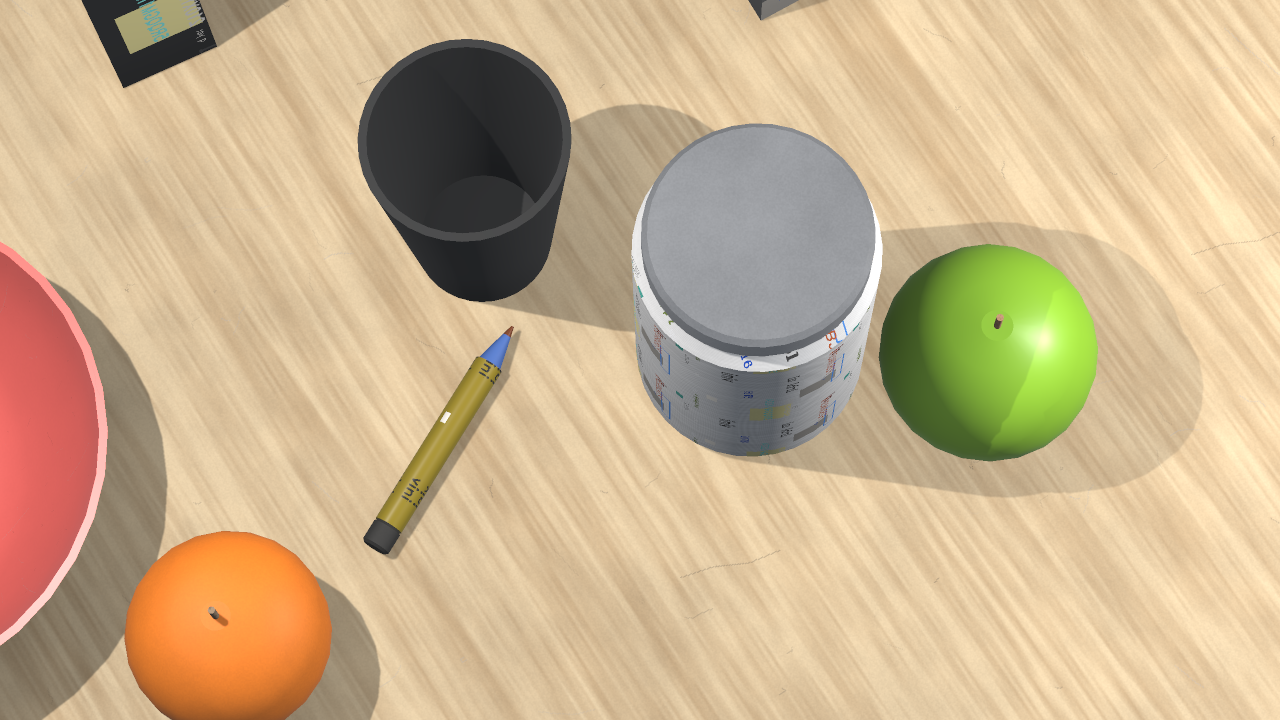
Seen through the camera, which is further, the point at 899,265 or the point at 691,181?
the point at 899,265

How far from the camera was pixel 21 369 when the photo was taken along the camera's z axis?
117.9cm

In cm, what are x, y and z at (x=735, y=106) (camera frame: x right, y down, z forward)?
(3.6, -9.5, 122.1)

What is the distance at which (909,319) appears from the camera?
1136 mm

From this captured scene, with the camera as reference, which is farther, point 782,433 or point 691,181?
point 782,433

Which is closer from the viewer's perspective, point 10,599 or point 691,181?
point 691,181

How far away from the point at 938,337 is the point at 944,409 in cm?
2.5

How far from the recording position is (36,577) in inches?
45.14

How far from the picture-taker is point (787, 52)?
1.226 meters

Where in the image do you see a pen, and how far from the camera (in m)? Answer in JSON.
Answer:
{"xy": [437, 447], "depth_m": 1.176}

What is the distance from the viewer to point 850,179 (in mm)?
1061

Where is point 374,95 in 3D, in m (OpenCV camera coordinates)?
(-0.090, -0.090, 1.107)

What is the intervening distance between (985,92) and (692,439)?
0.576 feet

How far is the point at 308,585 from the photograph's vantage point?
112.6 cm

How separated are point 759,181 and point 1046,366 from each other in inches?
5.27

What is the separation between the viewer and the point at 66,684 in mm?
1166

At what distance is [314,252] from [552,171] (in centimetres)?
11.0

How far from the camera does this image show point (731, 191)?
106.0cm
